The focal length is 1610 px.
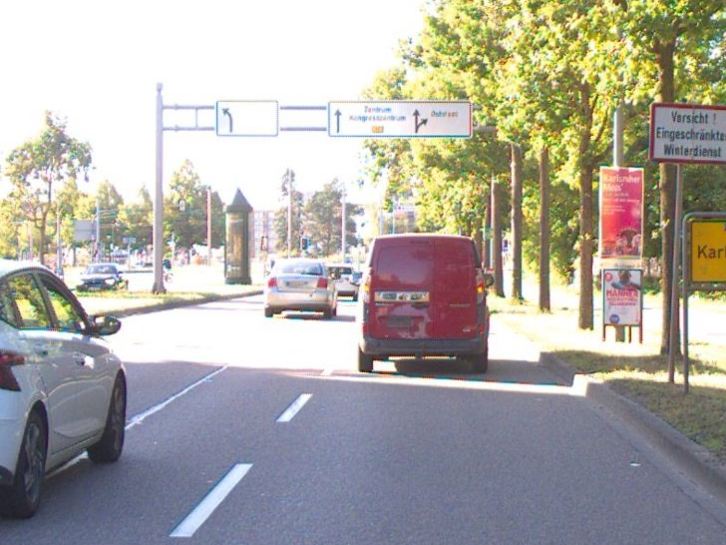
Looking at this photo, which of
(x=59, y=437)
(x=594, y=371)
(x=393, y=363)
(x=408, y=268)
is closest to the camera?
(x=59, y=437)

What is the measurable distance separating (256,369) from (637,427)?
8437mm

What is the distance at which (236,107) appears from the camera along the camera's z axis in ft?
183

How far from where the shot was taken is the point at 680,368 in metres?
19.1

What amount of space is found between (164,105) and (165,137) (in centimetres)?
105

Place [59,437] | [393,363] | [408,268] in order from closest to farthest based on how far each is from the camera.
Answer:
[59,437], [408,268], [393,363]

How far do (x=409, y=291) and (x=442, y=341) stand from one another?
0.74 metres

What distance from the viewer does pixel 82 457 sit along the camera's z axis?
1107 cm

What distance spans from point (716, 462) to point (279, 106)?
151ft

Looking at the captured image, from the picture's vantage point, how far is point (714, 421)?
12.6 metres

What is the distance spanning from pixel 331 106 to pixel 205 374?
35.9m

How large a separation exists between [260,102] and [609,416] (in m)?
41.8

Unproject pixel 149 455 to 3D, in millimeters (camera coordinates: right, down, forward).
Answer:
(-1606, 1314, 12334)

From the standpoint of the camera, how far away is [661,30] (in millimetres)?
18449

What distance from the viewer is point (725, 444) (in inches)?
443

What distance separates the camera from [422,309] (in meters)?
20.5

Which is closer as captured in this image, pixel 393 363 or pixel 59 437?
pixel 59 437

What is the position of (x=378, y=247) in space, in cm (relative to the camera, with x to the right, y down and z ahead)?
(20, -31, 2060)

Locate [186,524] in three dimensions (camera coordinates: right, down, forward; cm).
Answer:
(-98, 134, 914)

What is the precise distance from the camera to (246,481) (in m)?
11.0

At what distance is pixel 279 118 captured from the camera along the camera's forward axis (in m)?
55.9

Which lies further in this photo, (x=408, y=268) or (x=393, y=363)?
(x=393, y=363)
